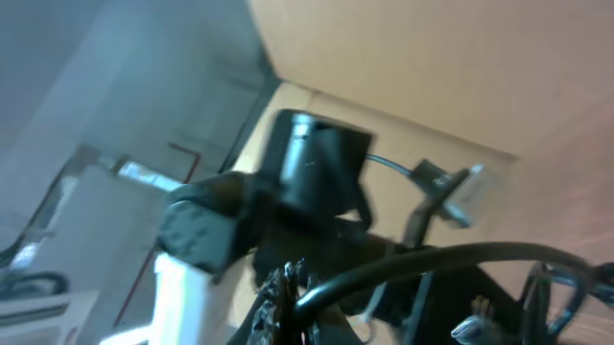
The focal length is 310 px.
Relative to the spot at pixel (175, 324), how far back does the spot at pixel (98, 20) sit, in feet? 6.4 feet
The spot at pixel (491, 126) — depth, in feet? 2.5 feet
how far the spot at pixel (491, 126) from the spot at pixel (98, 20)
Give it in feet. 8.5 feet
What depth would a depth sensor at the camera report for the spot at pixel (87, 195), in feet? 7.9 feet
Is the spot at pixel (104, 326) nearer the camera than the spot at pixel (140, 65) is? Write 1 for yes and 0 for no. 0
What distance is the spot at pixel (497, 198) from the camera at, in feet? 3.1 feet
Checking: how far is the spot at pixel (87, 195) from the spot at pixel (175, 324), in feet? 8.8 feet
